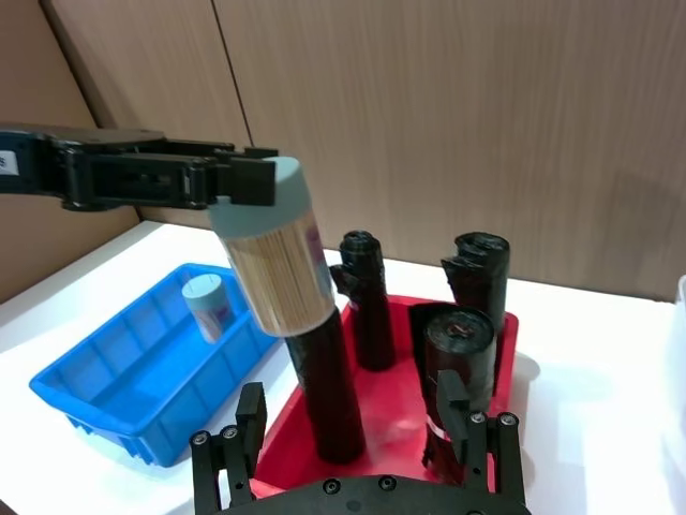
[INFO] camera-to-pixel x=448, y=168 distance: 538 mm.
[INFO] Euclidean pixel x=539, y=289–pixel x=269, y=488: 420 mm.
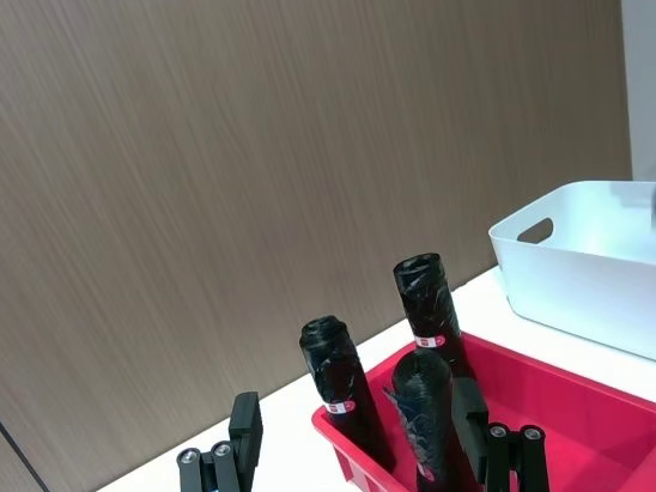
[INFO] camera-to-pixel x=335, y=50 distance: 564 mm.
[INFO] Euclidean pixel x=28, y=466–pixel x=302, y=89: 511 mm.
